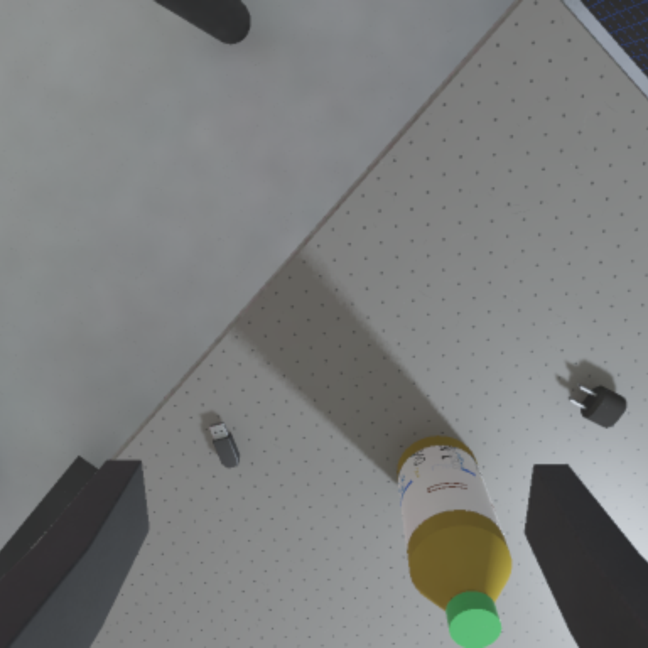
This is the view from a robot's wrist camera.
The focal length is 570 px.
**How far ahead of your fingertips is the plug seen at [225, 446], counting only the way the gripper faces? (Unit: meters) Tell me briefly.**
0.289 m in the pointing direction.

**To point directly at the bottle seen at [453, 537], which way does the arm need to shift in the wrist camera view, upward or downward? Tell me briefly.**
Down, in its own frame.

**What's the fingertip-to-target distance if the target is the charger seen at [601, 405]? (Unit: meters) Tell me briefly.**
About 0.357 m.

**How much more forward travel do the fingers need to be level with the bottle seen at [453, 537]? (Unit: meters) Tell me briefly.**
0.181 m ahead.

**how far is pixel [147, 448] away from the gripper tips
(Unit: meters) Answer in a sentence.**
I estimate 0.379 m.

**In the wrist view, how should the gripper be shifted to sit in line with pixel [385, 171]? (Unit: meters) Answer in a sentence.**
It needs 0.032 m to the right and 0.057 m up.

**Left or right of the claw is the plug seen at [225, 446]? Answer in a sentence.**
For the plug seen at [225, 446], it's left.

